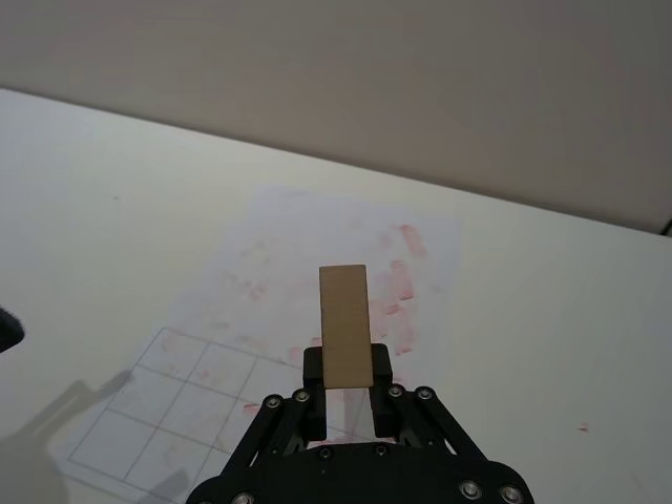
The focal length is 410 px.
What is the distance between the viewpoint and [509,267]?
0.368m

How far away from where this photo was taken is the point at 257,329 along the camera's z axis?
1.076ft

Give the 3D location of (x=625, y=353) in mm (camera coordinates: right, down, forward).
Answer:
(221, 78, 314)

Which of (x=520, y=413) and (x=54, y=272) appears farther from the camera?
(x=54, y=272)

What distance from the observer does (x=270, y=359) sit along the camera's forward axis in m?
0.311

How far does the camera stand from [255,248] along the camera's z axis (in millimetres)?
381

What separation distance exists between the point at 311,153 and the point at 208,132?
136 millimetres

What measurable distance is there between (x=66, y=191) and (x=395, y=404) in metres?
0.428

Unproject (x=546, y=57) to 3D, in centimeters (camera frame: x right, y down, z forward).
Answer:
(17.7, -16.6, 34.7)

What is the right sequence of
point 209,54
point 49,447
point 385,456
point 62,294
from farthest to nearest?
point 209,54, point 62,294, point 49,447, point 385,456

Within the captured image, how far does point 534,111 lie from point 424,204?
13.1cm

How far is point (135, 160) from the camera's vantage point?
463mm

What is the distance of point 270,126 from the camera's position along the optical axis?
48.7 centimetres

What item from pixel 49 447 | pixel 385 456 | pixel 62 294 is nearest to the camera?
pixel 385 456

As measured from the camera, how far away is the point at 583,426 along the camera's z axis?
28.2cm

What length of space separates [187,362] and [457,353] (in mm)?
205

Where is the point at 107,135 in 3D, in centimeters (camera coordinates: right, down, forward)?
(-27.7, -13.9, 49.1)

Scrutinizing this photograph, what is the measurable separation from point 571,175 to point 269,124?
329mm

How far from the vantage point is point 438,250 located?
381 mm

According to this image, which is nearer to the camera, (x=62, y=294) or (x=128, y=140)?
(x=62, y=294)

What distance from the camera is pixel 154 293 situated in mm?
348

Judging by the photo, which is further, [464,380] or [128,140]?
[128,140]

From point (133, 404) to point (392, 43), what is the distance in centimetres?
36.9
